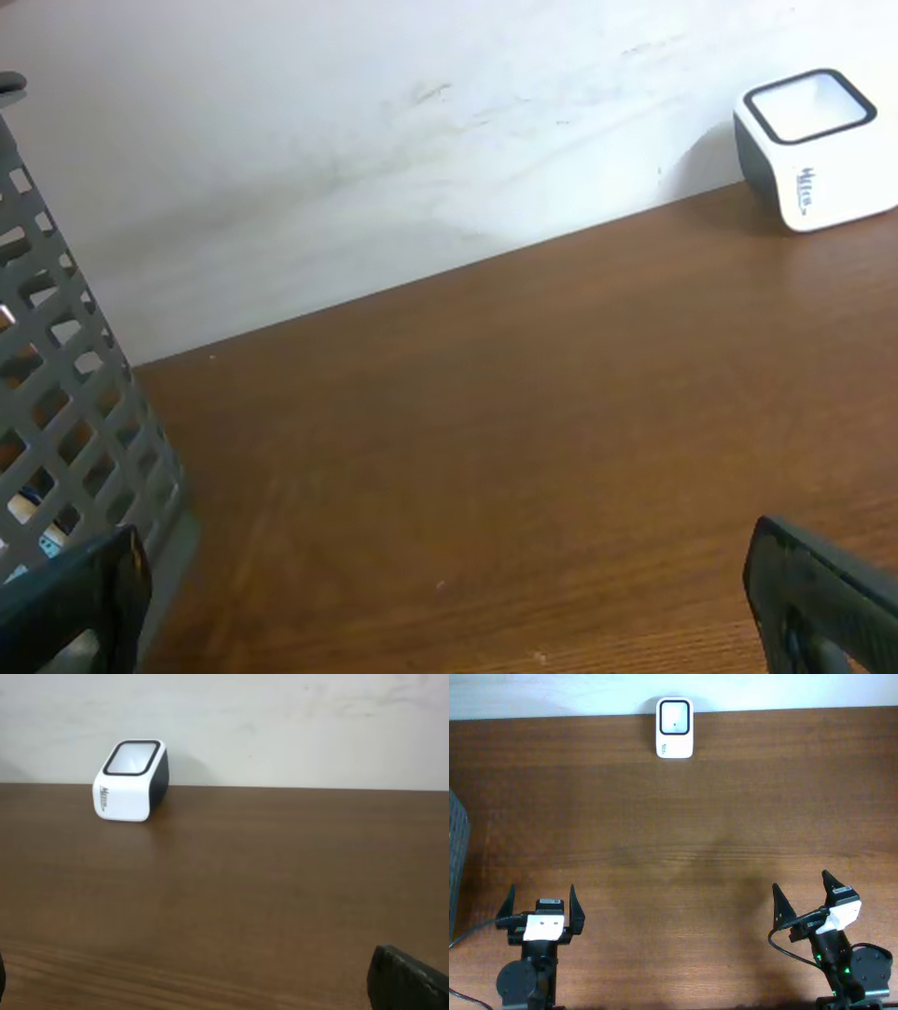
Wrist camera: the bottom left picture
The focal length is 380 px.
- Judging by the image, how wide do you think the scanner seen at (130, 779) is?
A. 0.07 m
B. 0.12 m
C. 0.04 m
- B. 0.12 m
